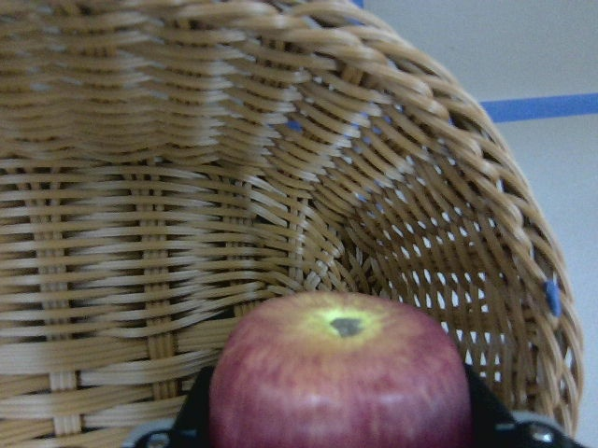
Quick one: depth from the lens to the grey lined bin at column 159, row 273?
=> I can't answer that: there isn't a grey lined bin in the photo.
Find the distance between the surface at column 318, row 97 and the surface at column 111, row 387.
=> Close to 12.4 centimeters.
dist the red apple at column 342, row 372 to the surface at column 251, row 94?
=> About 8.3 centimeters apart.
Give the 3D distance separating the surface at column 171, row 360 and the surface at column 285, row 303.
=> Straight line: 5.1 centimeters.
